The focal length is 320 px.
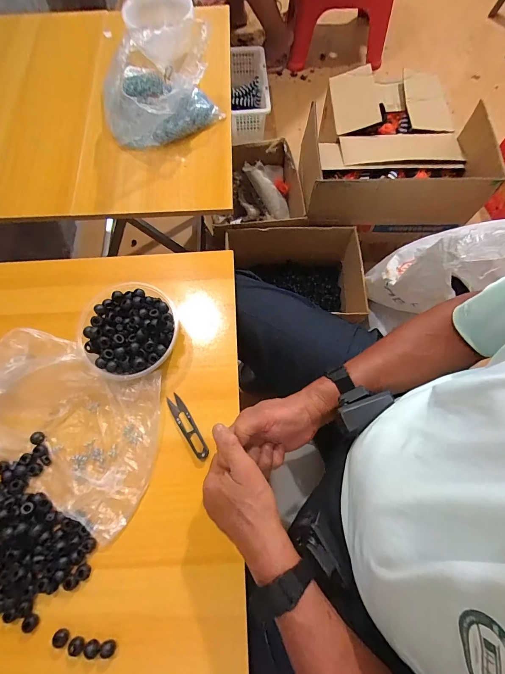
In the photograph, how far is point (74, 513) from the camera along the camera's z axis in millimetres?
419

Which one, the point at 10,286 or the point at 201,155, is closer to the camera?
the point at 10,286

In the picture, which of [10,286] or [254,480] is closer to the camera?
[254,480]

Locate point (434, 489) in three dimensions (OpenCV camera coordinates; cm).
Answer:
(14.0, 11.7, 24.4)

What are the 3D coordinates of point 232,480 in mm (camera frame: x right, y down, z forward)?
(-21, 154, 341)

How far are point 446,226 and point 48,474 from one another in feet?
3.56

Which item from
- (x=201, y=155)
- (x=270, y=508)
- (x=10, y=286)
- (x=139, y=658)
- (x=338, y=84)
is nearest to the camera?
(x=270, y=508)

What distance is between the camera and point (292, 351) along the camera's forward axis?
0.55 metres

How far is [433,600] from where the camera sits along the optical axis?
8.77 inches

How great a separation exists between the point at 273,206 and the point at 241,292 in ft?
1.97

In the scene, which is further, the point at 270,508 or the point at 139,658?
the point at 139,658

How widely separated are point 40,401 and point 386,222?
36.28 inches

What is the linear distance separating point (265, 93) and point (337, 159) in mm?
415

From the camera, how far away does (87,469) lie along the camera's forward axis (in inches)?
17.46

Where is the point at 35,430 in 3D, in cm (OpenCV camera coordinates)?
(-31.0, 13.4, 45.4)

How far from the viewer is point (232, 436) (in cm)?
36.9

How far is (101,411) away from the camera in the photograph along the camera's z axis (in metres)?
0.47

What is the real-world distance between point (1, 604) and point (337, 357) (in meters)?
0.56

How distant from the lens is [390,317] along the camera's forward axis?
2.663 ft

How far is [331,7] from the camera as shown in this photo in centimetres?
125.1

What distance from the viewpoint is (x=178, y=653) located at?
384mm

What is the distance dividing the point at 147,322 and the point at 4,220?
1.253ft

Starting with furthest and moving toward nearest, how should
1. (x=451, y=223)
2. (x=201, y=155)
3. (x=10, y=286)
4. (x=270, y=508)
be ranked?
1. (x=451, y=223)
2. (x=201, y=155)
3. (x=10, y=286)
4. (x=270, y=508)
